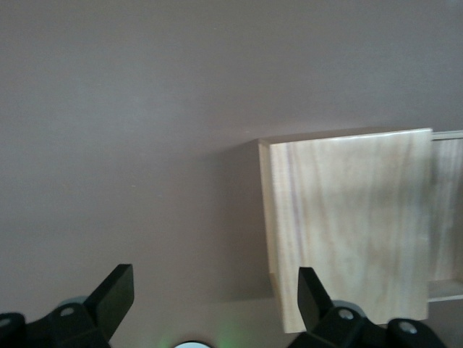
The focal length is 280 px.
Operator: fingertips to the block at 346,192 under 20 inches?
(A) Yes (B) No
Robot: (A)
